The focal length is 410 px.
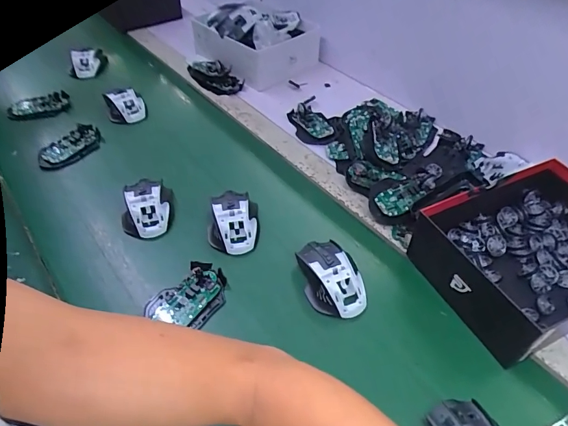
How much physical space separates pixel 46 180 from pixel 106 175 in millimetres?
109

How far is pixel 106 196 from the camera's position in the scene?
25.26 inches

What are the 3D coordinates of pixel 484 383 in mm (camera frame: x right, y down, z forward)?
(220, 187, 448)

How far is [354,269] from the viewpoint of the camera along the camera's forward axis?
20.43 inches

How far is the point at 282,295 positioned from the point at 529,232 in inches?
14.31

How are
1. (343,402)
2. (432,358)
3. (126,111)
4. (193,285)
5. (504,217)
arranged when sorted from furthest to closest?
(126,111) > (504,217) > (193,285) > (432,358) > (343,402)

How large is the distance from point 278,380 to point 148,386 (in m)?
0.088

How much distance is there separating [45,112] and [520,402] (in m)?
0.902

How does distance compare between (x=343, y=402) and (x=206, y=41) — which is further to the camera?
(x=206, y=41)

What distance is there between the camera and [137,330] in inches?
11.17

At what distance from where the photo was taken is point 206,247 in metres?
0.568

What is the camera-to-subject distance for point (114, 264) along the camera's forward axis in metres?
0.550

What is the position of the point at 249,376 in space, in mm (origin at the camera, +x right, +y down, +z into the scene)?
(-25, 116, 291)

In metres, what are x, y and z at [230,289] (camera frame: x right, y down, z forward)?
(-0.069, 0.098, 0.524)

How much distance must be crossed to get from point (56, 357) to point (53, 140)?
0.601m

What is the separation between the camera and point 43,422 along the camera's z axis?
241 millimetres

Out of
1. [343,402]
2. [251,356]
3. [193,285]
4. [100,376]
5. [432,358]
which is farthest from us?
[193,285]

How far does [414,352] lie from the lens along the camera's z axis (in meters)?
0.476

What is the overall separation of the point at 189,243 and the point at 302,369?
0.321 m

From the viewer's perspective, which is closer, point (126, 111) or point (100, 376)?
point (100, 376)

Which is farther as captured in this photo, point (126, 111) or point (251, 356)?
point (126, 111)

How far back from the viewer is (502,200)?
1.995 ft

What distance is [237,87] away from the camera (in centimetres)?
86.1
